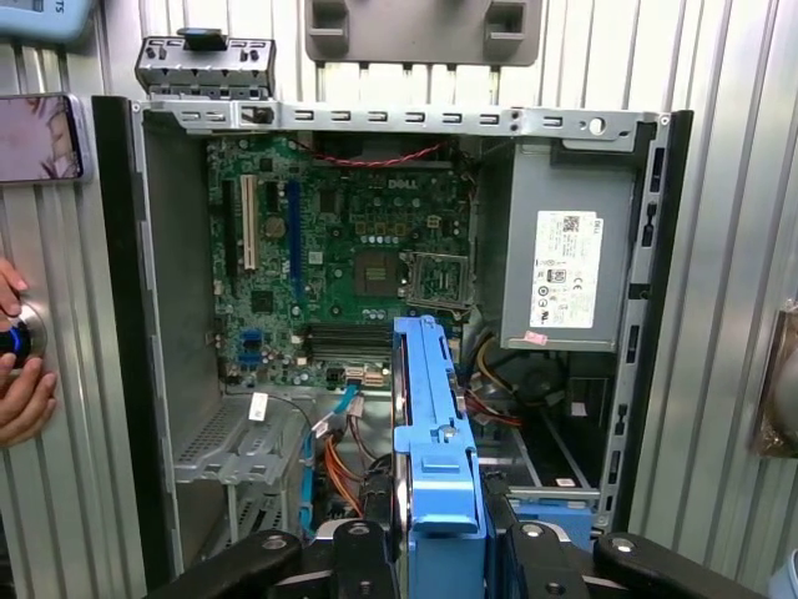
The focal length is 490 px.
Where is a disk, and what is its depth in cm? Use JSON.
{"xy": [430, 413], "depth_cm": 17.5}
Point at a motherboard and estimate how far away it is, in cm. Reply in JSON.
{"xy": [338, 250], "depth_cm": 46.8}
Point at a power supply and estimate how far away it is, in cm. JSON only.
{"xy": [560, 268], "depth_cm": 32.6}
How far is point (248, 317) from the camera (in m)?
0.485
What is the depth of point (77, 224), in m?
0.487
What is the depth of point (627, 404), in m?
0.336
